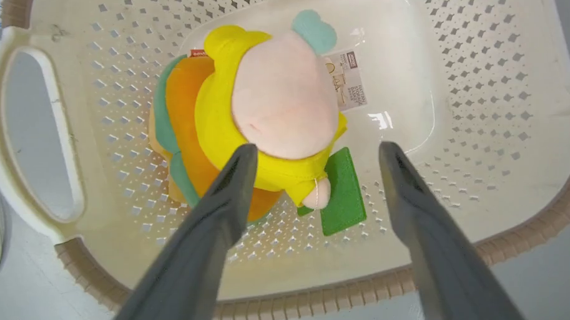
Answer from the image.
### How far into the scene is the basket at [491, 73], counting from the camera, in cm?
I'd estimate 20.3 centimetres.

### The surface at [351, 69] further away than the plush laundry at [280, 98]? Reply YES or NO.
YES

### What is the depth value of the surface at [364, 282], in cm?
It's 15.2 centimetres away.

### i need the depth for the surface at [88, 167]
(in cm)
19.7 centimetres.

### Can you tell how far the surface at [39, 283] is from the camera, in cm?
Roughly 38.3 centimetres from the viewpoint.

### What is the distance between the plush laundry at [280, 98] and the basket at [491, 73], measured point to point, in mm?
Approximately 162 millimetres.

